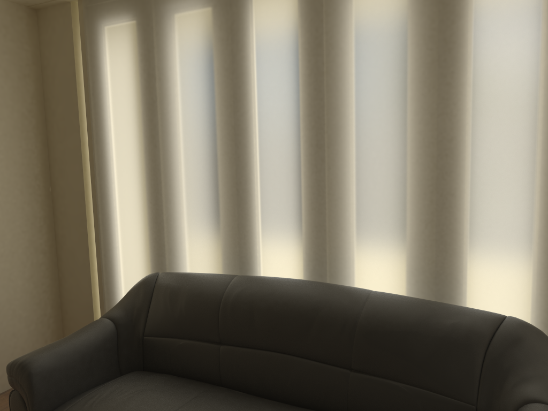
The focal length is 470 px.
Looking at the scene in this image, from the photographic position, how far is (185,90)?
280 centimetres

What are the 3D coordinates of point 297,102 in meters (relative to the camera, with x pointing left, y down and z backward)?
(-0.12, -0.54, -2.47)

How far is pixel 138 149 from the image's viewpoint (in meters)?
3.02

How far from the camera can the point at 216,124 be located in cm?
272

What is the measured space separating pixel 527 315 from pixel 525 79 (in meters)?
1.02

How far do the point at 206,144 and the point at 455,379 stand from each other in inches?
69.6

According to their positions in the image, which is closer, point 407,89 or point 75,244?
point 407,89

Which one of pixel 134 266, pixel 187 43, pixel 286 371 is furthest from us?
pixel 134 266

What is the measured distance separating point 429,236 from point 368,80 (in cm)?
80

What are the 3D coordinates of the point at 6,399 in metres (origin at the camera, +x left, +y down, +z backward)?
(1.75, 1.27, -3.10)

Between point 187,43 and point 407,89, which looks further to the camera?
point 187,43

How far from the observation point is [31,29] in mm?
3301

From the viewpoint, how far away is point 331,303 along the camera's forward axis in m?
2.16

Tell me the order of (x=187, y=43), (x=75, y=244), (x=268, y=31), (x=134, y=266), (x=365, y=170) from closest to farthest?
(x=365, y=170) < (x=268, y=31) < (x=187, y=43) < (x=134, y=266) < (x=75, y=244)

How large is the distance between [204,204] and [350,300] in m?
1.11

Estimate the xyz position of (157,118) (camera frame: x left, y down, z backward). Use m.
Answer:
(0.72, -0.54, -2.92)

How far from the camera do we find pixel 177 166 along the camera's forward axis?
2.89 metres

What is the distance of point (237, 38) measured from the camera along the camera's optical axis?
2.60m

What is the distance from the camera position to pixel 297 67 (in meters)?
2.45

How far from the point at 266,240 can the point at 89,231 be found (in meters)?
1.45

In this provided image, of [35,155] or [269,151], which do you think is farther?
[35,155]

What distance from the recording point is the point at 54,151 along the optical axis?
3.42m

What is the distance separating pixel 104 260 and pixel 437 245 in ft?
7.28
